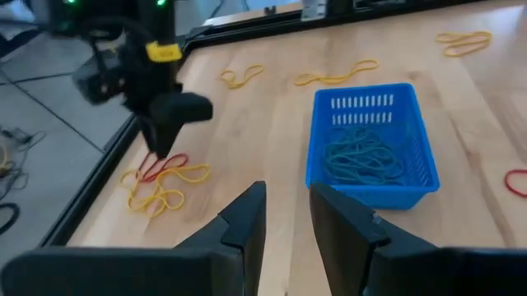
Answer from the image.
<question>Current distance from fingertips to the blue basket at <377, 107> (meters)? A rough figure will do. Tell me briefly.</question>
<answer>roughly 0.27 m</answer>
